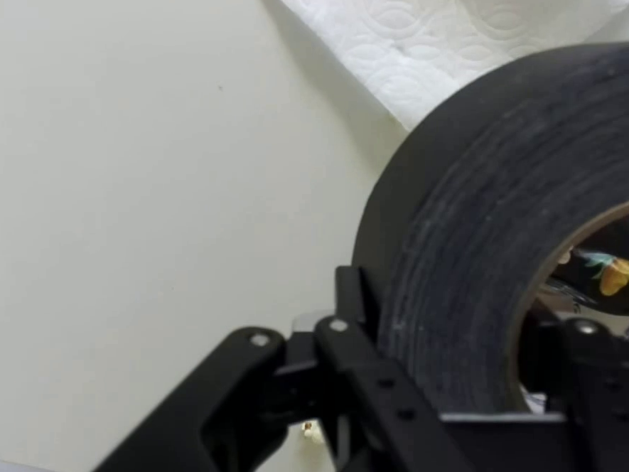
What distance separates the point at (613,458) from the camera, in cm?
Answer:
7.4 cm
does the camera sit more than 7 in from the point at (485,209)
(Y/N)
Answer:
N
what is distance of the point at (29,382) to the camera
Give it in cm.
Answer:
33.7 cm
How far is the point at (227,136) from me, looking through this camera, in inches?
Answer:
12.4 in
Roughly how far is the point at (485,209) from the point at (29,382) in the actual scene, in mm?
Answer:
329 mm
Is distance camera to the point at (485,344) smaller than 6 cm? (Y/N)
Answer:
N
